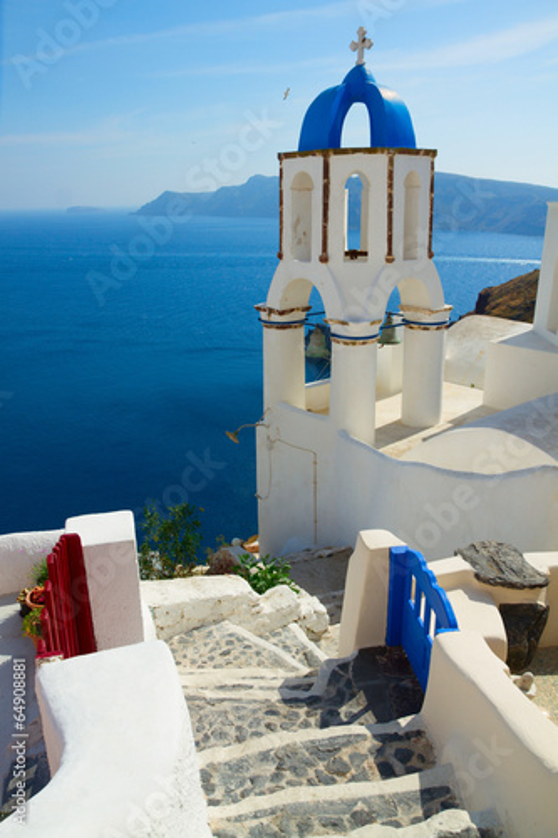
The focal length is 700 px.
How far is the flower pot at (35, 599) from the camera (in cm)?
612.1
